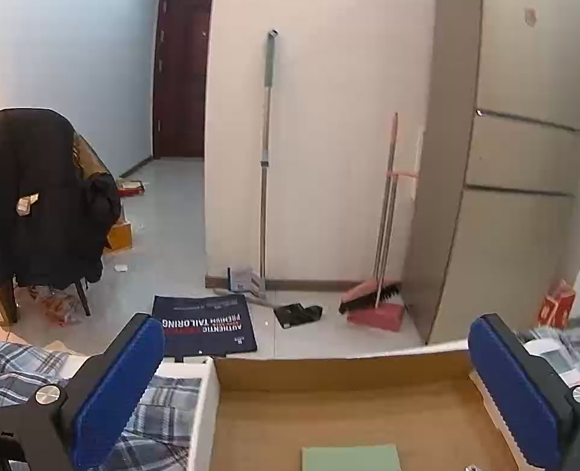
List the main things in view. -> Cardboard box, green item, plaid fabric, dark jacket, cleaning tools, dark printed bag, fridge, door
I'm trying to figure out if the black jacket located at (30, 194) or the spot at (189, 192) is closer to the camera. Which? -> The black jacket located at (30, 194)
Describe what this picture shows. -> An open cardboard box with a green item inside sits between two blue gripper fingers, with cleaning tools against a white wall, a dark jacket on a chair and a tall fridge in the room behind.
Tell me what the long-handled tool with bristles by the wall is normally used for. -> It is normally used for sweeping dirt and dust off the floor.
